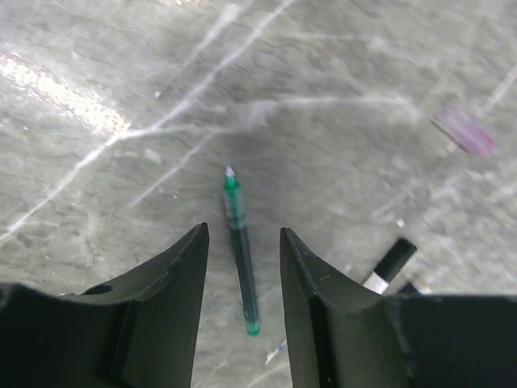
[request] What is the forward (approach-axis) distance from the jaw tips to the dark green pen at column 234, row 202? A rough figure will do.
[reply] 0.02 meters.
